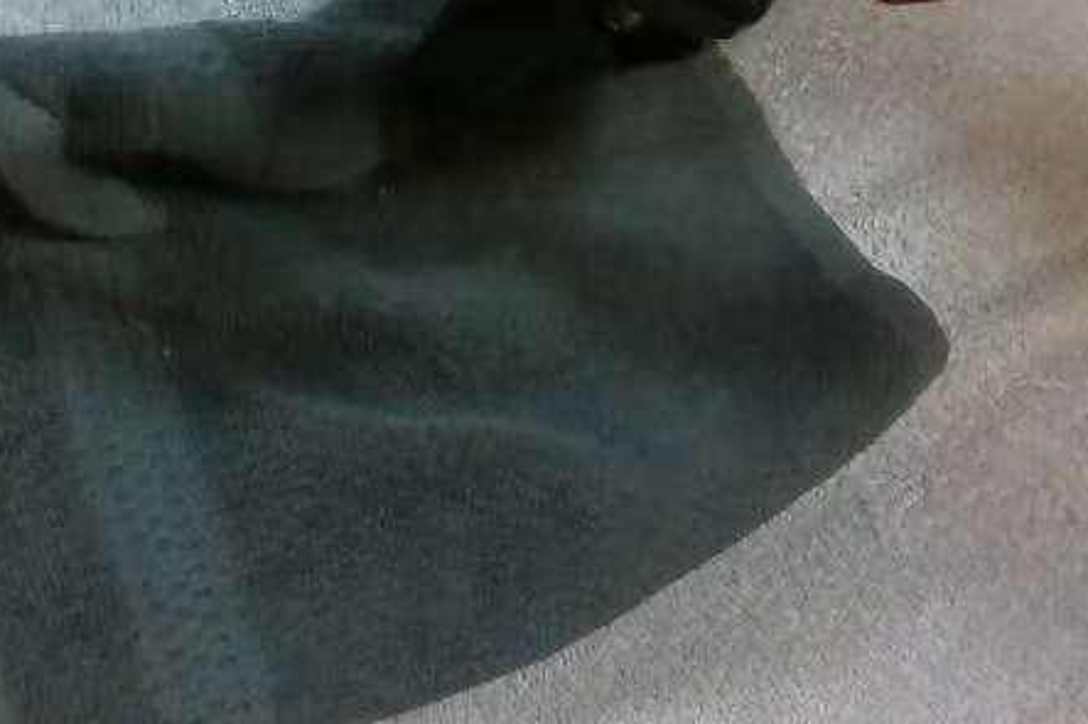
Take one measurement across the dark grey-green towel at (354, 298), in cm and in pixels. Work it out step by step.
Real span: about 17.9 cm
Opposite edges: (258, 24), (487, 678)
Apparent span = sqrt((487 - 258)^2 + (678 - 24)^2) = 693 px
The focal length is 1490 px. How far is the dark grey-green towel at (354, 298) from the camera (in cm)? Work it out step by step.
Distance from the camera = focal length * real span / apparent span = 1490 * 17.9 / 693 = 38.5 cm
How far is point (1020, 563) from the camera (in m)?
0.434
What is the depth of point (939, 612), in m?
0.417
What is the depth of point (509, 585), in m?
0.373
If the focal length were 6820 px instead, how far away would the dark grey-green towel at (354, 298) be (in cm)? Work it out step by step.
Distance from the camera = focal length * real span / apparent span = 6820 * 17.9 / 693 = 176.2 cm
